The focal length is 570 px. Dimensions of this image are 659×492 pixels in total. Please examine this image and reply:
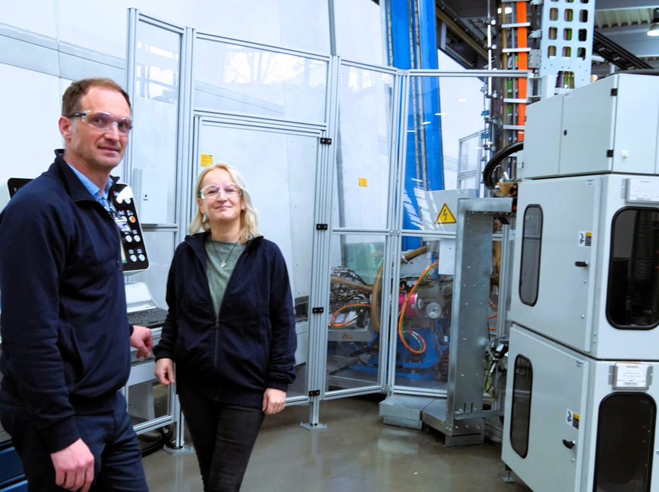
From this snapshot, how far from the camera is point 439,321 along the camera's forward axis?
4152 millimetres

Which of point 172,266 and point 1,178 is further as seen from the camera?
point 1,178

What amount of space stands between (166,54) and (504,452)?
2807mm

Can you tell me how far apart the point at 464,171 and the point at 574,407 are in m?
2.18

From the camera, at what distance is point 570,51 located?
3363mm

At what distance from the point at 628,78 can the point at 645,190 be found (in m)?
0.42

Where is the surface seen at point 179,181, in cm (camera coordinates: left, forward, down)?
(84, 322, -36)

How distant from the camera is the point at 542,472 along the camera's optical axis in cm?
260

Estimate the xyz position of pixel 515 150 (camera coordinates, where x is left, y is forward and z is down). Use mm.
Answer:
(-1022, 3156, -524)

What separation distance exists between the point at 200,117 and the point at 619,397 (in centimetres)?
250

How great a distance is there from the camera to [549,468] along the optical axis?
2.54 metres

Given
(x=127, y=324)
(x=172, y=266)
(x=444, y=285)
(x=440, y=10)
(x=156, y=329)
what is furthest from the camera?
(x=440, y=10)

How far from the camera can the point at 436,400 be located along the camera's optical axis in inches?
157

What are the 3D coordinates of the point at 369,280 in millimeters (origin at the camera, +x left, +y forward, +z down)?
(-288, 4086, 248)

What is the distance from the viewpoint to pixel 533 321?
271cm

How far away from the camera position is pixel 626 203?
218 centimetres

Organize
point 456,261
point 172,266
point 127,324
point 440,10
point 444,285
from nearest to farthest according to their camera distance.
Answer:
point 127,324
point 172,266
point 456,261
point 444,285
point 440,10

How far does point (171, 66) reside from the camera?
318cm

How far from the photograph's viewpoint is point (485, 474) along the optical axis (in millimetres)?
3168

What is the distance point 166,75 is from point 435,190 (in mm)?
2045

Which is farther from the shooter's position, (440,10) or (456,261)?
(440,10)

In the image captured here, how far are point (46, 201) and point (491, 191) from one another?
3220 millimetres

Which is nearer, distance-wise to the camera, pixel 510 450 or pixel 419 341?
pixel 510 450
